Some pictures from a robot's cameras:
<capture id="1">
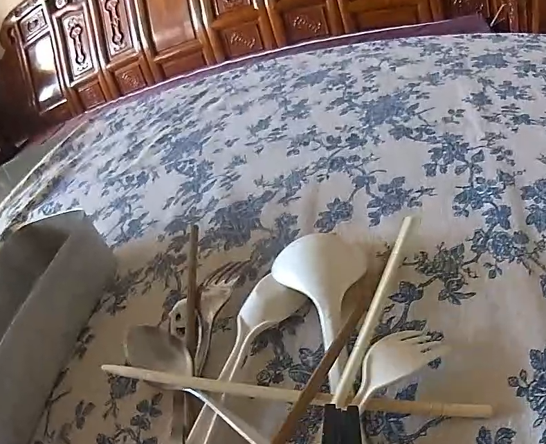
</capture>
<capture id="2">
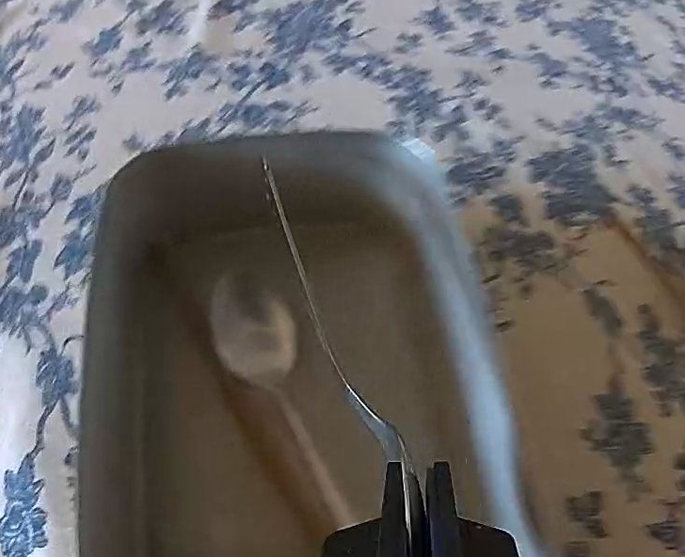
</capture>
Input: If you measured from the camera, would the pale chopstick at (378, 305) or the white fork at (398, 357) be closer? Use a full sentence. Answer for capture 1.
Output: Of the pale chopstick at (378, 305) and the white fork at (398, 357), the camera is closer to the white fork.
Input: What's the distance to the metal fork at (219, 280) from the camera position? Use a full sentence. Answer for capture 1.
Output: The range from the camera to the metal fork at (219, 280) is 275 mm.
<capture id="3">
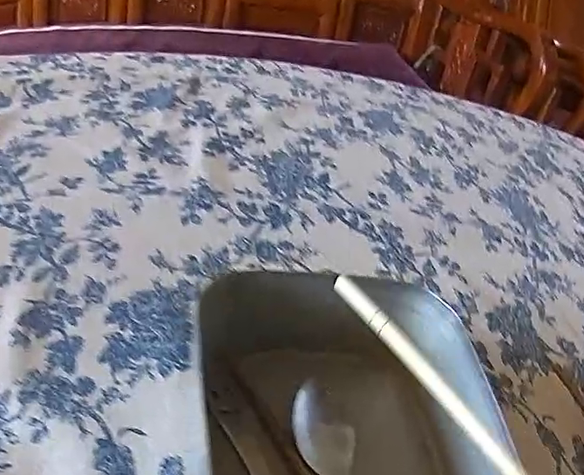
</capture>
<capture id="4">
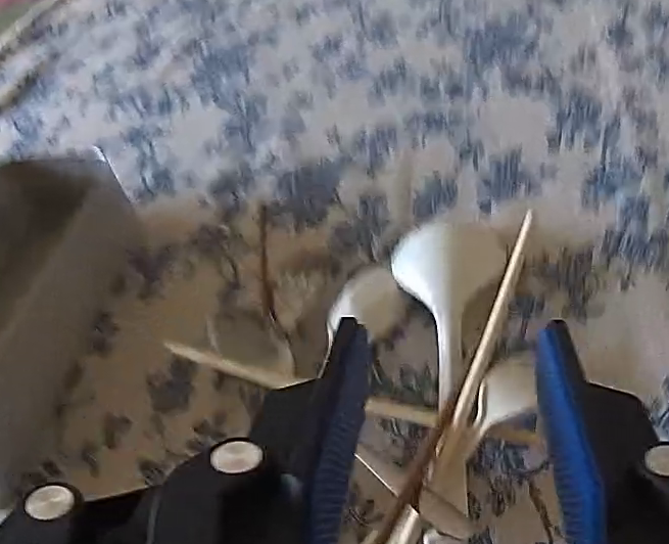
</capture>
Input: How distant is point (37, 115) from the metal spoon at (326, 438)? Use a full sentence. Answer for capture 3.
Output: A straight line from the metal spoon at (326, 438) to point (37, 115) would be 388 mm long.
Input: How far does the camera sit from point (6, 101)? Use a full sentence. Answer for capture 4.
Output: The estimated depth of point (6, 101) from the camera is 587 mm.
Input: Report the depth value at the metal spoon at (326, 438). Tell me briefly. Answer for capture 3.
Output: The depth of the metal spoon at (326, 438) is 227 mm.
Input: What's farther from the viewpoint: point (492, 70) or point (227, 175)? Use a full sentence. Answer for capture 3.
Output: Between point (227, 175) and point (492, 70), the one that lies farther from the camera is point (492, 70).
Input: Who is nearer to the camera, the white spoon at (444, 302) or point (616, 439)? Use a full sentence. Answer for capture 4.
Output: Comparing how far the white spoon at (444, 302) and point (616, 439) are from the camera, the nearer is point (616, 439).
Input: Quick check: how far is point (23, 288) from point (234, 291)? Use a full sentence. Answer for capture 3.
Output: The direct distance between point (23, 288) and point (234, 291) works out to 128 mm.
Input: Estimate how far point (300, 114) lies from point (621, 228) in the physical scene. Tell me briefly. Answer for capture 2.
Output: As the crow flies, point (621, 228) to point (300, 114) is 181 mm.
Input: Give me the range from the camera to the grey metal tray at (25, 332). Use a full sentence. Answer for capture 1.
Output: Measured from the camera, the grey metal tray at (25, 332) is 240 mm away.
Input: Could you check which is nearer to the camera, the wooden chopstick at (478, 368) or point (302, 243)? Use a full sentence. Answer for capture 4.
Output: Of the wooden chopstick at (478, 368) and point (302, 243), the lower depth value goes to the wooden chopstick at (478, 368).
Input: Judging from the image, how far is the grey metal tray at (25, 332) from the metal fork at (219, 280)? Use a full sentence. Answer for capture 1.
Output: A string stretched from the grey metal tray at (25, 332) to the metal fork at (219, 280) would measure 137 mm.
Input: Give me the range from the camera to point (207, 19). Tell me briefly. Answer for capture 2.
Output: From the lens, point (207, 19) is about 373 mm away.
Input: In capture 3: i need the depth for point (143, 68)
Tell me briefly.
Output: Point (143, 68) appears at a camera distance of 577 mm.
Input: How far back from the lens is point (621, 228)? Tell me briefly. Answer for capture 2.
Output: From the lens, point (621, 228) is about 273 mm away.
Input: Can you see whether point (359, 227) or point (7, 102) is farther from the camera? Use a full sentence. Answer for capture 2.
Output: Between point (359, 227) and point (7, 102), the object deeper in the scene is point (7, 102).
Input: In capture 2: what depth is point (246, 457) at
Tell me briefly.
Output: Looking through the camera, point (246, 457) is about 194 mm away.
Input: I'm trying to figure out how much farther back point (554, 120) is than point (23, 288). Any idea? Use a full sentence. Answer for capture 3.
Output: Compared with point (23, 288), point (554, 120) is farther from the lens by 691 mm.
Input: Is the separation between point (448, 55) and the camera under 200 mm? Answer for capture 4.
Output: no
